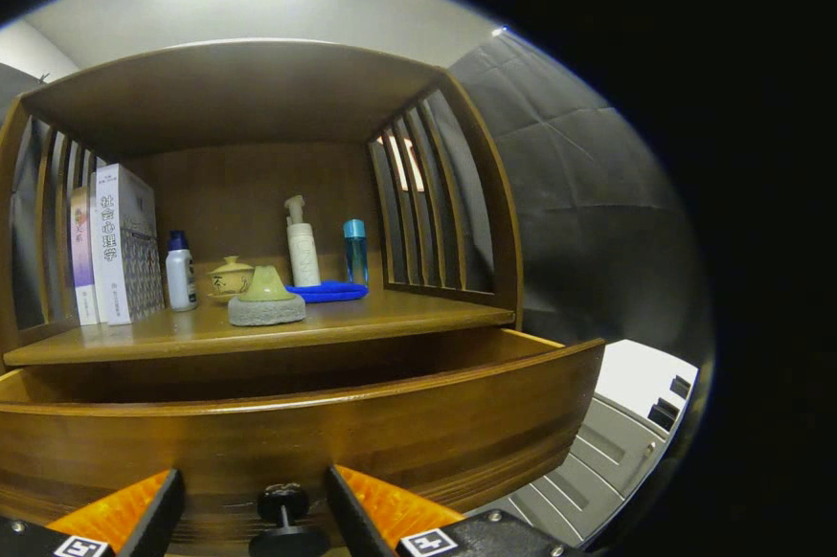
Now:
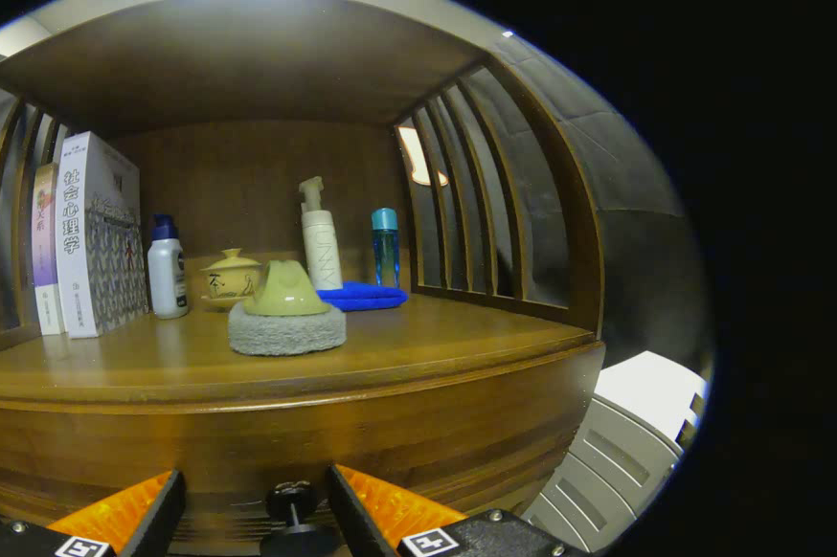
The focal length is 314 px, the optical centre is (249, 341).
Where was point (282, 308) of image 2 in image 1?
[262, 296]
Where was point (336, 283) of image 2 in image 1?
[314, 282]
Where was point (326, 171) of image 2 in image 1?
[308, 188]
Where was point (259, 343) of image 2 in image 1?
[246, 317]
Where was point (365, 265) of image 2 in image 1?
[342, 267]
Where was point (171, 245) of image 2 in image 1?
[184, 254]
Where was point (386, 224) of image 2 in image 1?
[356, 232]
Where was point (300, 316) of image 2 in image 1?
[273, 300]
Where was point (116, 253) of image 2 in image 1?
[141, 260]
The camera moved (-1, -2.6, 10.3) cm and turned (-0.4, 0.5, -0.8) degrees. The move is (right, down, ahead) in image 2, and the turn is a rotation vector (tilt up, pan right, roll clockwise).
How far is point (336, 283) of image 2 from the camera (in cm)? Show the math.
Same point in image 1: (314, 282)
Lens distortion: too large to triangulate
Depth by eye ~ 38.4 cm
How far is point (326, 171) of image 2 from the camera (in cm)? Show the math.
Same point in image 1: (308, 188)
Lens distortion: too large to triangulate
Depth by eye ~ 42.3 cm
